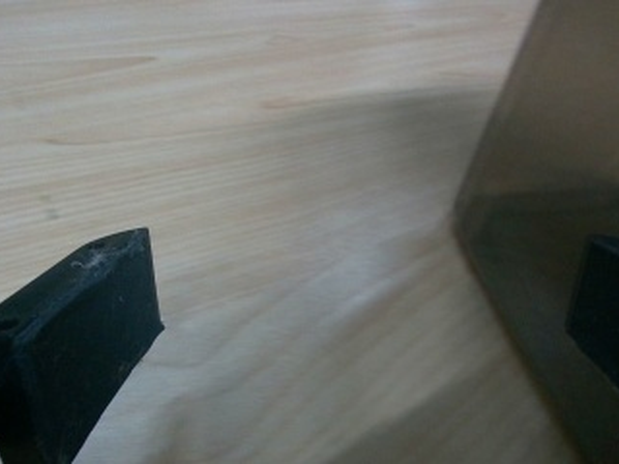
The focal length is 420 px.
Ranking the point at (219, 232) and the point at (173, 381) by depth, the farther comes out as the point at (219, 232).
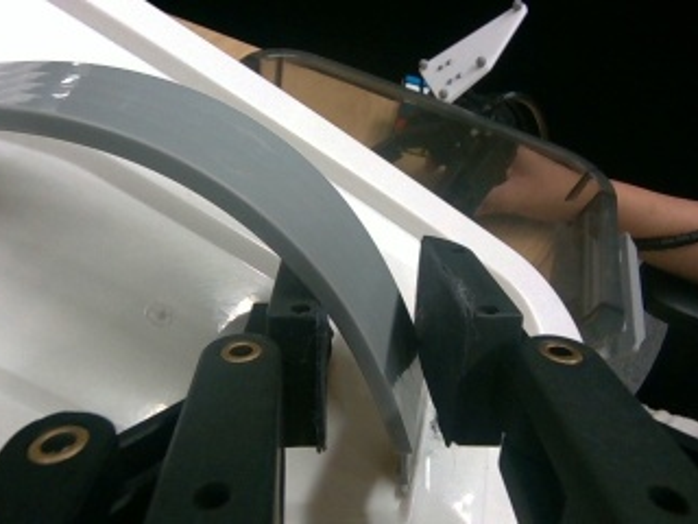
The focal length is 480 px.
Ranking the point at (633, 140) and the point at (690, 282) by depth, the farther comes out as the point at (633, 140).
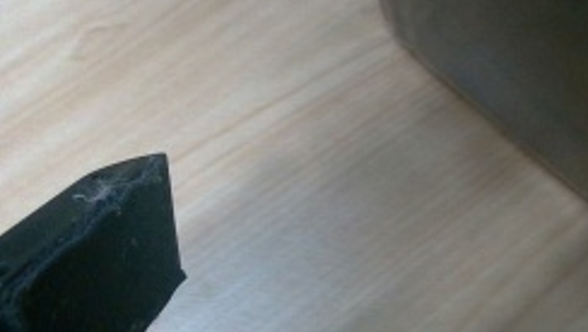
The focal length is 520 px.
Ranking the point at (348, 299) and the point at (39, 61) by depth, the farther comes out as the point at (39, 61).
